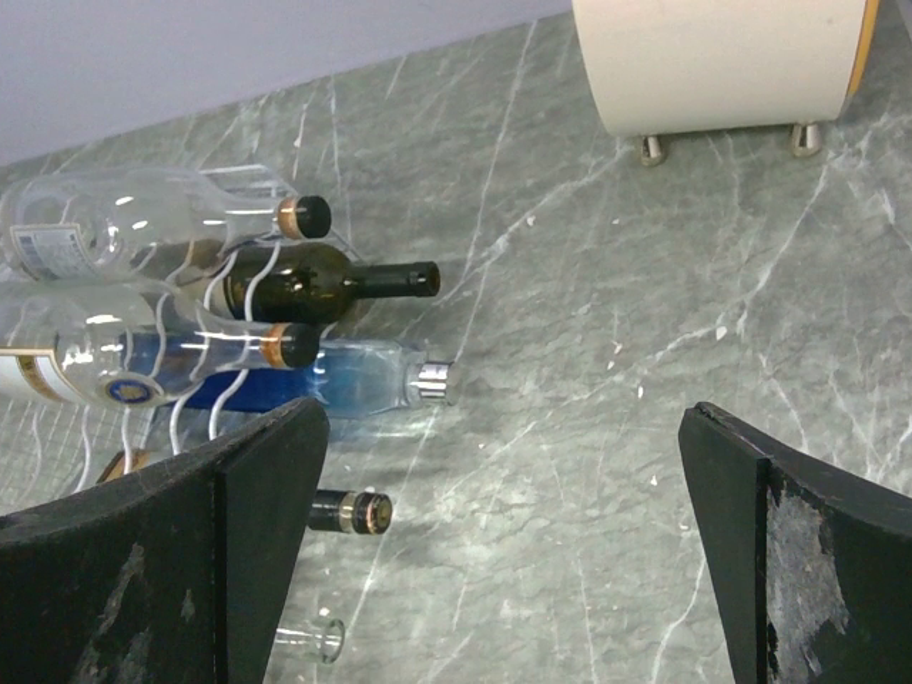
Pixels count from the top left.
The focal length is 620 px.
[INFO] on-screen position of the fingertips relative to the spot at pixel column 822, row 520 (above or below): above
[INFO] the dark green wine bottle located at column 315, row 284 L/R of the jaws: left
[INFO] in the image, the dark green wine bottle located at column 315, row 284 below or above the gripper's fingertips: above
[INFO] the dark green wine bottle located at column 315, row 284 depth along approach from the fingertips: 28.3 centimeters
